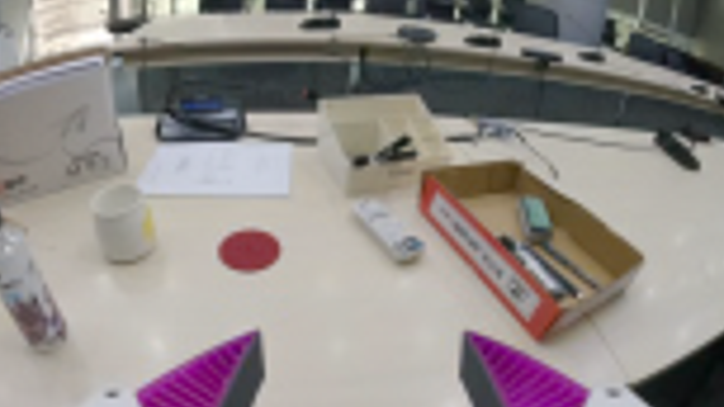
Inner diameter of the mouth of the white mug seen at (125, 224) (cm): 7.4 cm
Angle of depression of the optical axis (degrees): 33°
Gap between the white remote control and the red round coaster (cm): 13.0 cm
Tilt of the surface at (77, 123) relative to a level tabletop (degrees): 89°
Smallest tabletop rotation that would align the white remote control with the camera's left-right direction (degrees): 58°
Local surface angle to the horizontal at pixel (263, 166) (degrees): 1°
